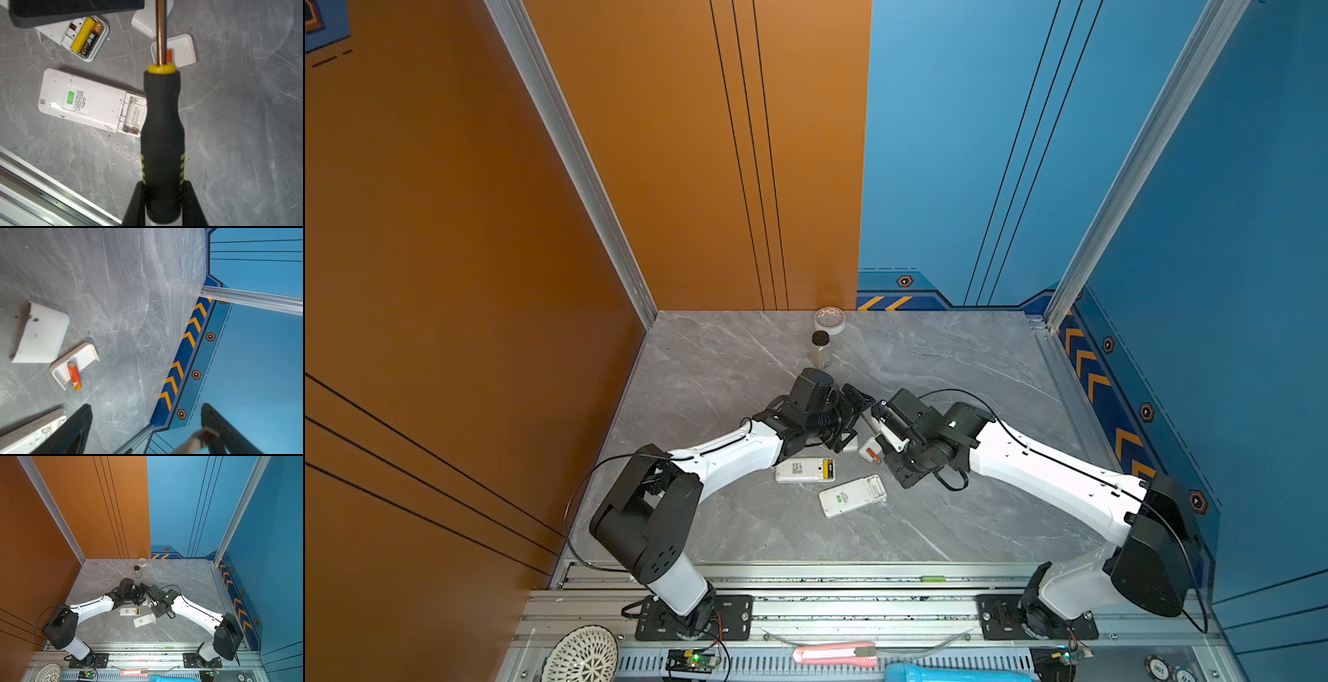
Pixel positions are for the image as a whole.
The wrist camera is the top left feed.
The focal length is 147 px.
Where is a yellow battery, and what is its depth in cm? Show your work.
Location: (83, 35)
Edges: (74, 51), (92, 19)
Size in pixels = sqrt((92 - 74)^2 + (51 - 19)^2) = 37 px
Real size ≈ 4.3 cm
Distance = focal length * real size / size in pixels = 147 * 4.3 / 37 = 17.1 cm
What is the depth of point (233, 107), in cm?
21.7
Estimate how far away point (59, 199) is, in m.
0.23
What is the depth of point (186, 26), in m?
0.20
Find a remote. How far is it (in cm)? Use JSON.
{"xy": [59, 31], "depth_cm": 17.7}
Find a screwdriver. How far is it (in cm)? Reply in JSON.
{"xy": [162, 126], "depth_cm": 7.2}
